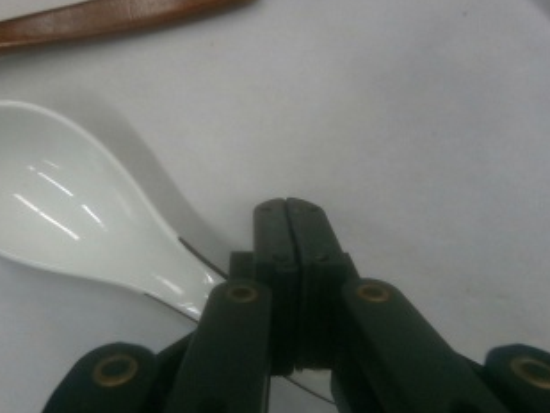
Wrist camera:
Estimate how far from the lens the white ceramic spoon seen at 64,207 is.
92 mm.
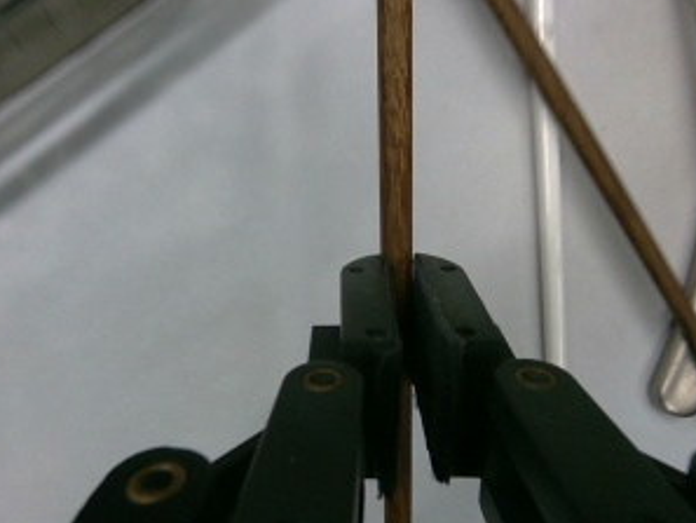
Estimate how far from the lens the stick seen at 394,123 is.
93 mm.
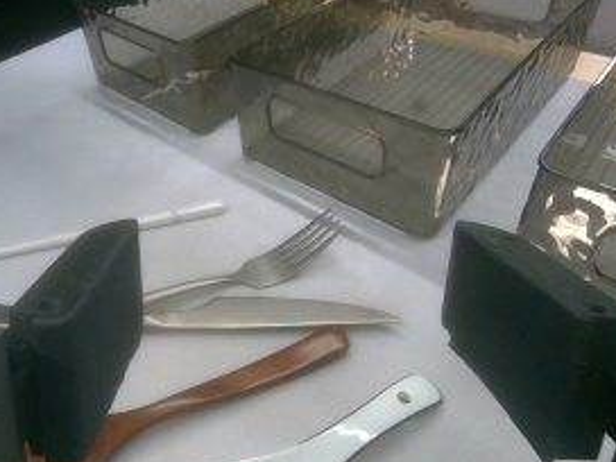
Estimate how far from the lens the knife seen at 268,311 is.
258 mm.
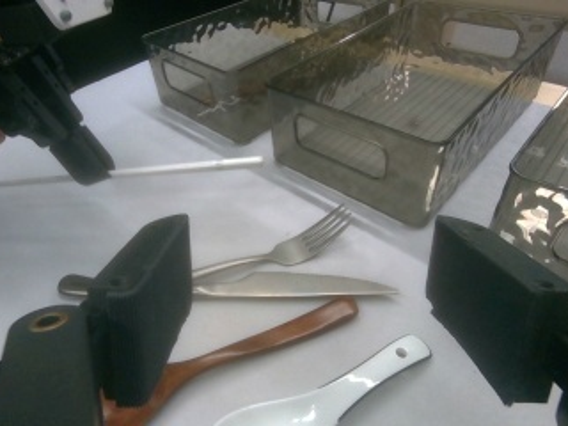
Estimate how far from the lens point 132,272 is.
67 mm.
